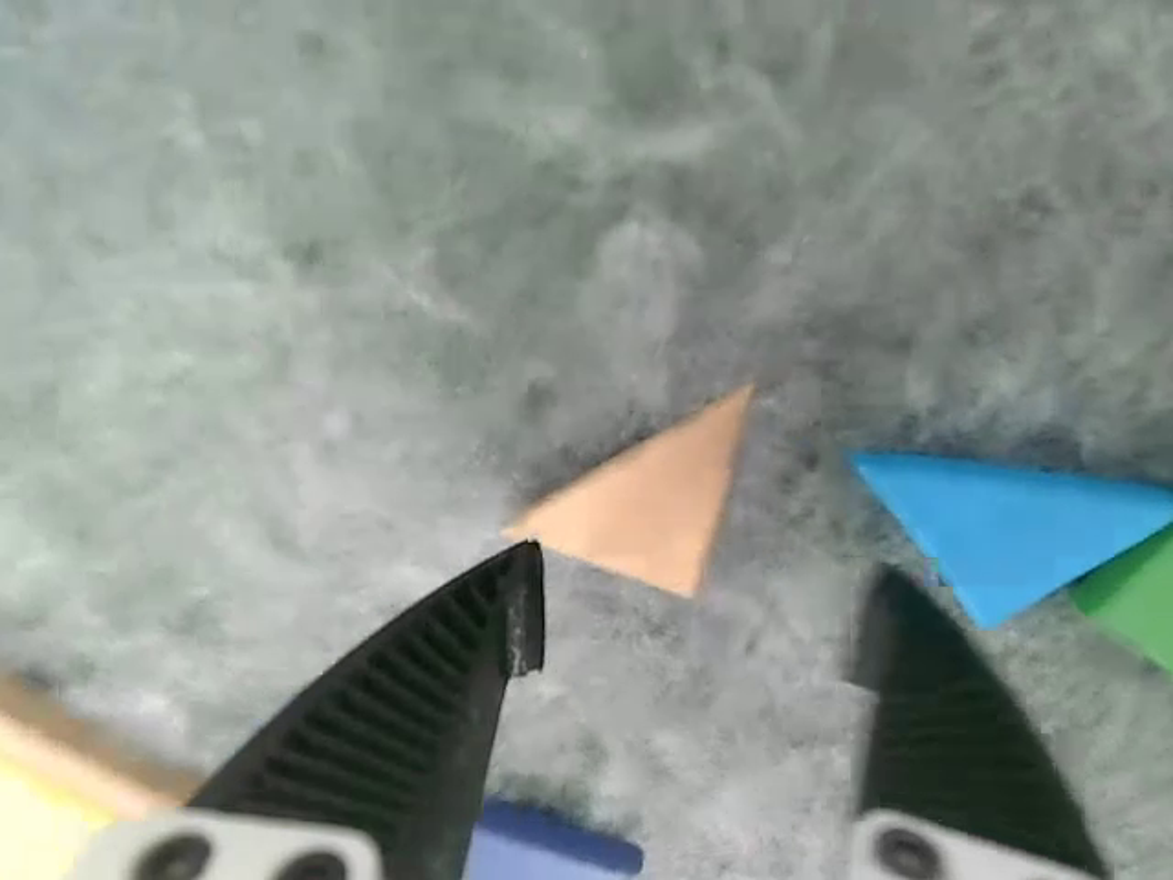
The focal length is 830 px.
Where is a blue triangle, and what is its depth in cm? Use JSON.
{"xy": [1008, 532], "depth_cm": 12.2}
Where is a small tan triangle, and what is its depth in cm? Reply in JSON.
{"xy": [642, 517], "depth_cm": 13.6}
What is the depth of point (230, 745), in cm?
17.4
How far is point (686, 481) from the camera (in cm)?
13.3
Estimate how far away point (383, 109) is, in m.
0.12
